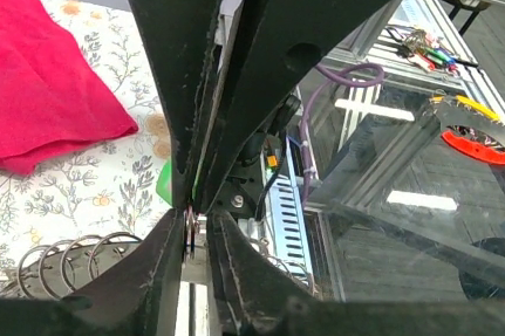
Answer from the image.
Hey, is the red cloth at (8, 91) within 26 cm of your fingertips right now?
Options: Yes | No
No
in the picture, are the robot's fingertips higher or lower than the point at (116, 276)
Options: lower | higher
higher
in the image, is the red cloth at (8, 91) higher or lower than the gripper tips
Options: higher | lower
higher
